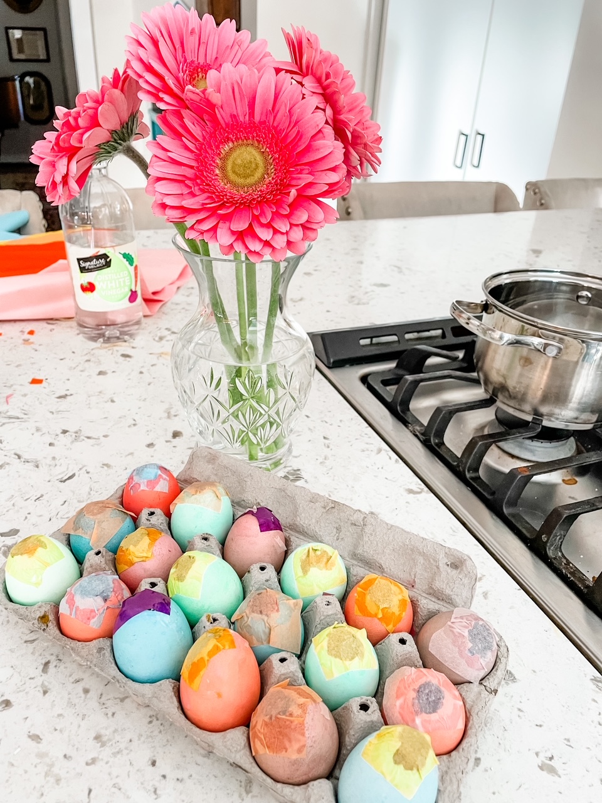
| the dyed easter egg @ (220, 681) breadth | 1.7 in. |
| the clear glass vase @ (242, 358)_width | 4.4 in. |
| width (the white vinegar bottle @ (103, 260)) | 2.8 in. |
